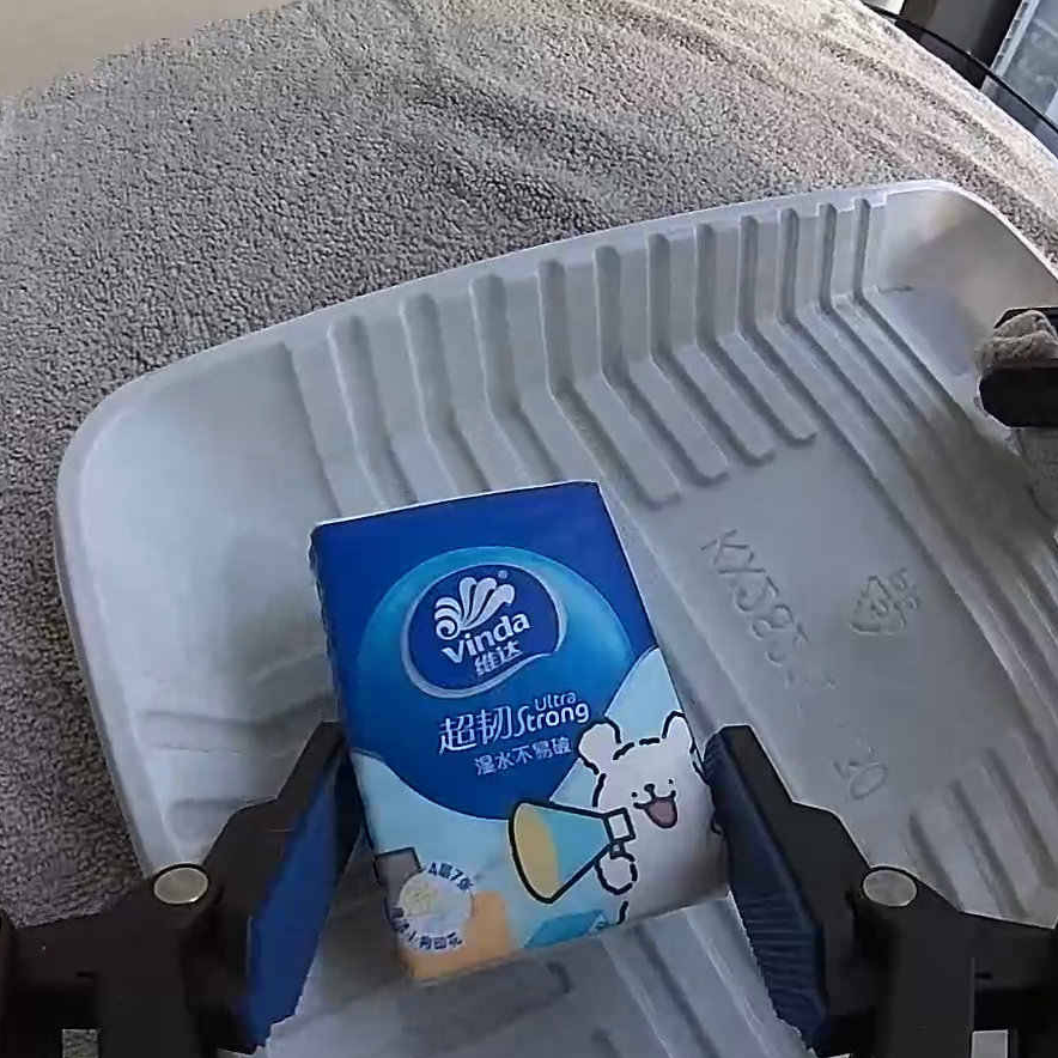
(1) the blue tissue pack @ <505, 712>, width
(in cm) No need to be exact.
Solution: I'd put it at 5 centimeters.
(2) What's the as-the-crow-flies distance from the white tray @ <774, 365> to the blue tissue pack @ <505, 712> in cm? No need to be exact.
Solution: They're about 13 centimeters apart.
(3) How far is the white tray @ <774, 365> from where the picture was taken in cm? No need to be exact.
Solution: That's 18 centimeters.
